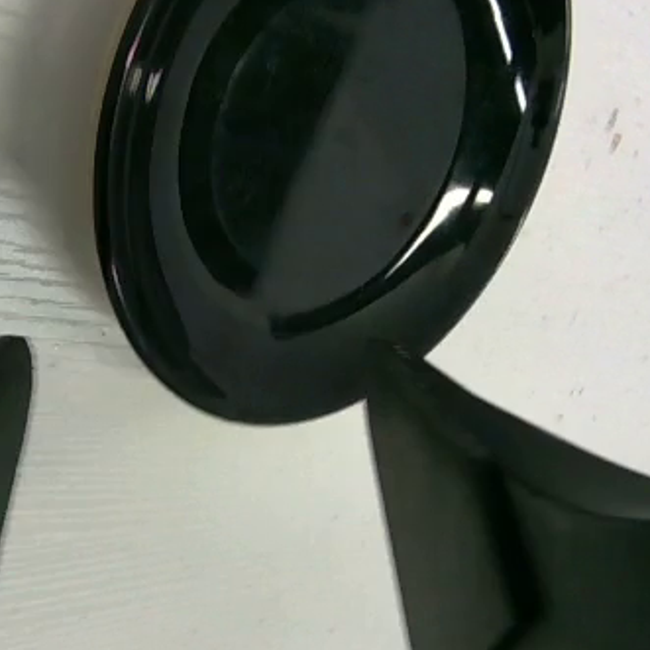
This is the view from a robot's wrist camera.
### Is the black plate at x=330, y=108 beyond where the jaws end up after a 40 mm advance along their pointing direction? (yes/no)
Yes.

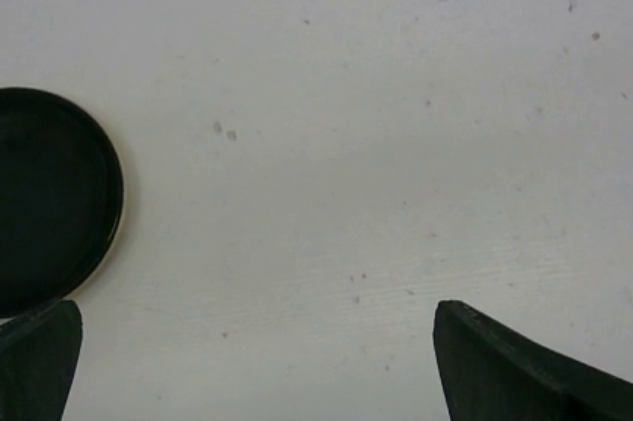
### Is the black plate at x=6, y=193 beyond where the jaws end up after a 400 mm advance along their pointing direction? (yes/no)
No.

